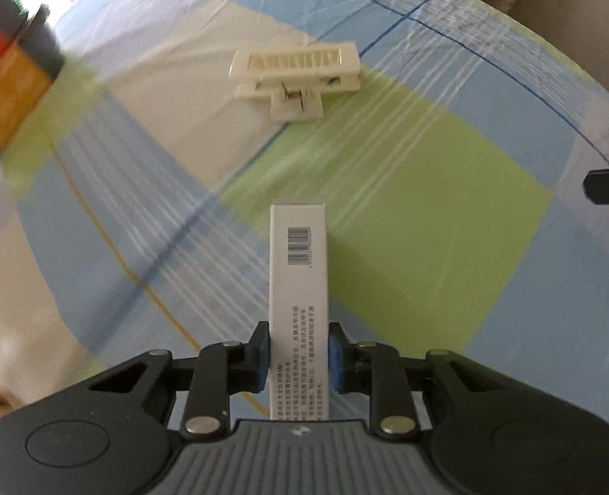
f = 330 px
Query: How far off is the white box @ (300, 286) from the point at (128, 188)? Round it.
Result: approximately 15 cm
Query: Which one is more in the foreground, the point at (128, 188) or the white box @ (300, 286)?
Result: the white box @ (300, 286)
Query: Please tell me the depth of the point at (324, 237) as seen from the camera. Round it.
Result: approximately 14 cm
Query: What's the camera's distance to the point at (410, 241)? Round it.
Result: approximately 17 cm
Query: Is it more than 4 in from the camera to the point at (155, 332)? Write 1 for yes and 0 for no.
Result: 1
